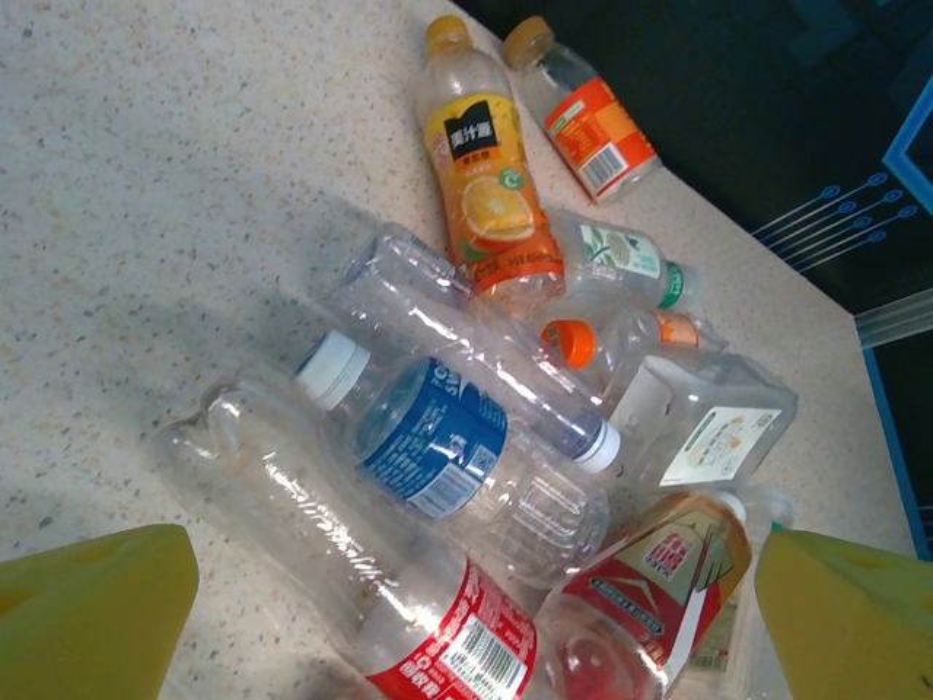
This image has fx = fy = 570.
Which direction, as seen by the camera, would carry the blue-labelled bottle at (x=435, y=438) toward the orange-labelled bottle at (x=591, y=124) rather than away from it: left or right?
Right
Using the usual image convention with the origin at the top-left corner, which has a greater row index: the blue-labelled bottle at (x=435, y=438) or the orange-labelled bottle at (x=591, y=124)?
The blue-labelled bottle
Along the image's horizontal, which way should someone push the blue-labelled bottle at (x=435, y=438) to move it toward the orange-labelled bottle at (x=591, y=124), left or right?
Right
Trimming the picture strip by strip from its top, does the blue-labelled bottle at (x=435, y=438) survive longer than the orange-labelled bottle at (x=591, y=124)?
Yes
Suppose the blue-labelled bottle at (x=435, y=438) and the orange-labelled bottle at (x=591, y=124) were aligned directly in front of the lens, one behind the other. Which would hide the other, the blue-labelled bottle at (x=435, y=438) or the orange-labelled bottle at (x=591, y=124)?
The blue-labelled bottle
Sorting items by how far they are from the camera, closest first, does the orange-labelled bottle at (x=591, y=124) come after the blue-labelled bottle at (x=435, y=438)?
Yes
